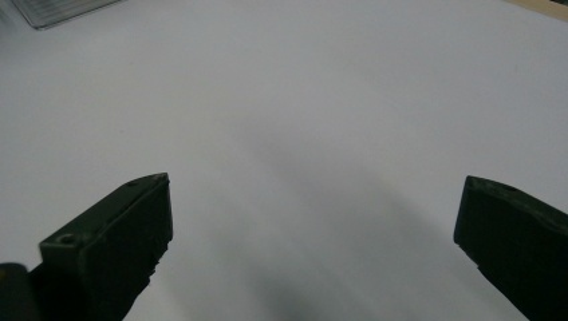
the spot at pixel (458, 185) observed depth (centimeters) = 16.1
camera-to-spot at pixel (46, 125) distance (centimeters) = 19.4
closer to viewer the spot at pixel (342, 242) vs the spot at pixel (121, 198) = spot at pixel (121, 198)
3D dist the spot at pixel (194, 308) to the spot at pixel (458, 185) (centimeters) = 15.1
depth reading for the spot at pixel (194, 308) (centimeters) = 13.0
